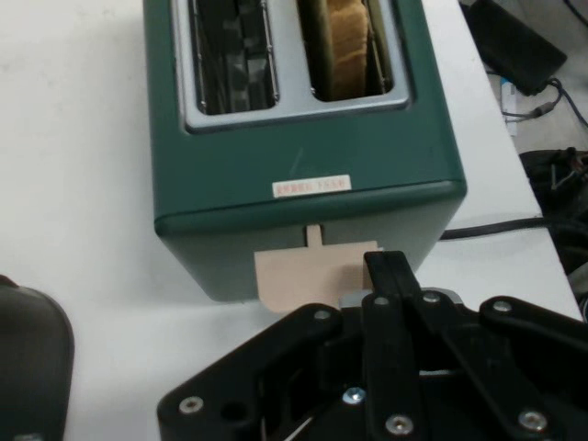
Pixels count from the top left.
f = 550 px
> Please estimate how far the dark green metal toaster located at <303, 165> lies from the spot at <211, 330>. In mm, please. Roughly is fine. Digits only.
168
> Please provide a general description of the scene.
A green toaster with a silver-coloured top panel stands on a white table, with a slice of bread in one of its two slots. A black robotic gripper extends from the bottom of the view towards the beige lever on the toaster's end. A black cord runs across the table on the right, and dark equipment and cables are visible beyond the table's edge.
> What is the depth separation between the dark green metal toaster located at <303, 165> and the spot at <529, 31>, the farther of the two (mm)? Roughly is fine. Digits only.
749
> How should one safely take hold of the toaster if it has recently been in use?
One should unplug it, allow it to cool, and then hold it by its outer sides while keeping clear of the slots.
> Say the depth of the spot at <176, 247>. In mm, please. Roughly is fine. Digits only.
218
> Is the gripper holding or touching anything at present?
The gripper's tips appear to be at the beige lever on the front of the appliance, though the view does not make clear whether they are touching it.
